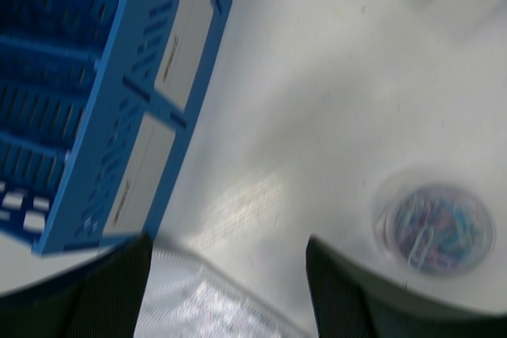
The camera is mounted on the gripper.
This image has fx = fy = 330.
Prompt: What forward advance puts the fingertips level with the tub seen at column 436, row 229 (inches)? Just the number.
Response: 1.4

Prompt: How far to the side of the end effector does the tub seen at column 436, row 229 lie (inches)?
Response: 5.0 right

